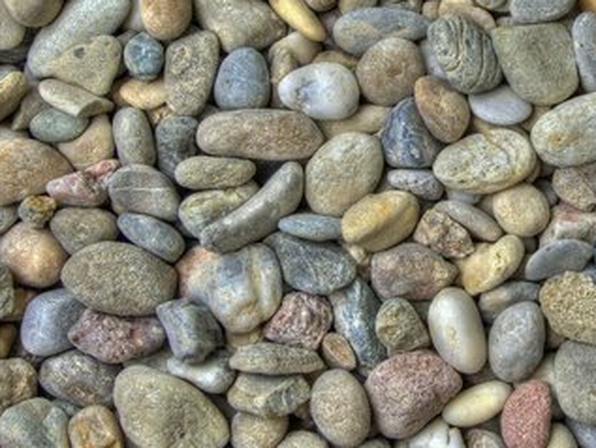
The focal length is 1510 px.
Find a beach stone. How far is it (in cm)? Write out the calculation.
Pixel: (260, 134)
Opposite edges: (198, 132), (322, 136)
Size in the image = √((322 - 198)² + (136 - 132)²) = 124 px
True size ≈ 5.2 cm
Depth = focal length · true size / size in the image = 1510 · 5.2 / 124 = 63.3 cm
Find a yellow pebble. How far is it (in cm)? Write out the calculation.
Pixel: (380, 221)
Opposite edges: (343, 234), (416, 206)
Size in the image = √((416 - 343)² + (234 - 206)²) = 78 px
True size ≈ 3.3 cm
Depth = focal length · true size / size in the image = 1510 · 3.3 / 78 = 63.9 cm
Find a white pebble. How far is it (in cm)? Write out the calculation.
Pixel: (457, 330)
Opposite edges: (442, 290), (472, 371)
Size in the image = √((472 - 442)² + (371 - 290)²) = 86 px
True size ≈ 3.6 cm
Depth = focal length · true size / size in the image = 1510 · 3.6 / 86 = 63.2 cm
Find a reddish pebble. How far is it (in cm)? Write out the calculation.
Pixel: (117, 336)
Opposite edges: (70, 334), (166, 339)
Size in the image = √((166 - 70)² + (339 - 334)²) = 96 px
True size ≈ 4.0 cm
Depth = focal length · true size / size in the image = 1510 · 4.0 / 96 = 62.9 cm
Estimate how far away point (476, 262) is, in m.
0.639
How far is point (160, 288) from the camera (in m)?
0.635
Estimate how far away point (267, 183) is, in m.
0.640
